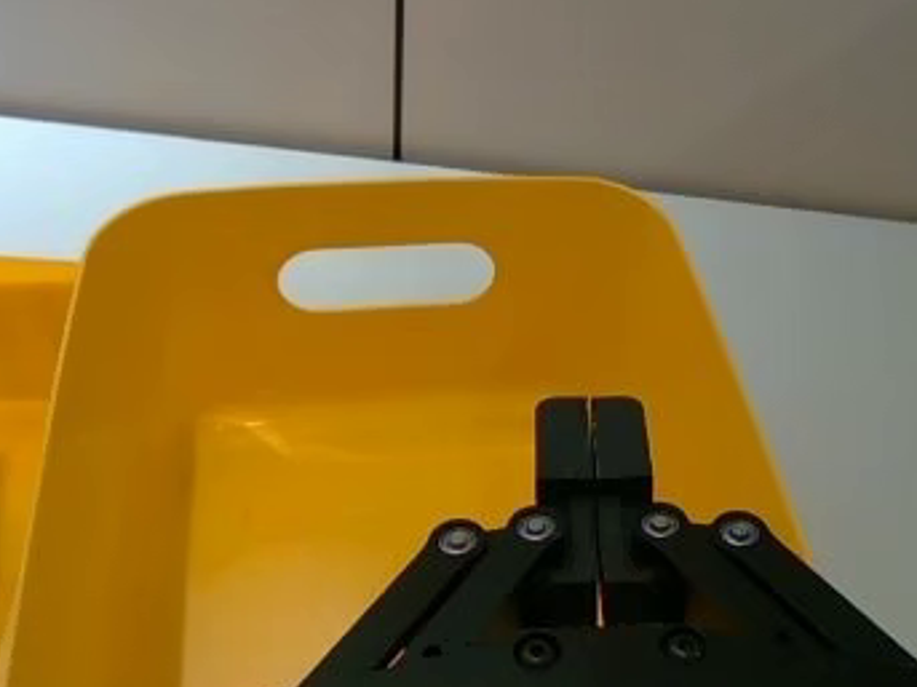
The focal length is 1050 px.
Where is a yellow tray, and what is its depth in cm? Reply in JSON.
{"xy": [255, 453], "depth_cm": 41.2}
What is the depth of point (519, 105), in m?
0.54
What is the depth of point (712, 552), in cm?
14.7
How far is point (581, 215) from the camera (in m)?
0.39
